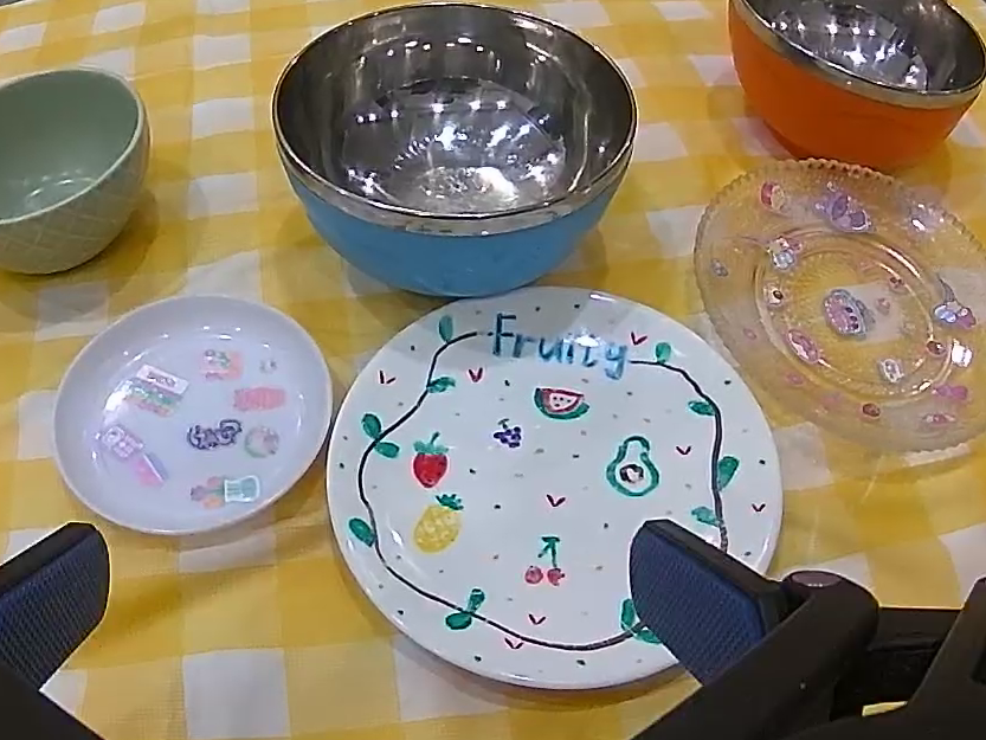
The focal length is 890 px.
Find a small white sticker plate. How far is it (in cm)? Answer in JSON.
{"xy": [192, 426], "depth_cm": 31.2}
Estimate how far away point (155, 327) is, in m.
0.334
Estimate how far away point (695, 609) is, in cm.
11.8
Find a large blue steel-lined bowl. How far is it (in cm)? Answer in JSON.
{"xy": [452, 148], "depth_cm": 35.2}
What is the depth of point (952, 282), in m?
0.333
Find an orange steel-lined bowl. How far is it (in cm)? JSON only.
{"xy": [855, 47], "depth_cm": 38.1}
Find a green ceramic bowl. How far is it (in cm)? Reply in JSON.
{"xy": [36, 168], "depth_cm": 37.8}
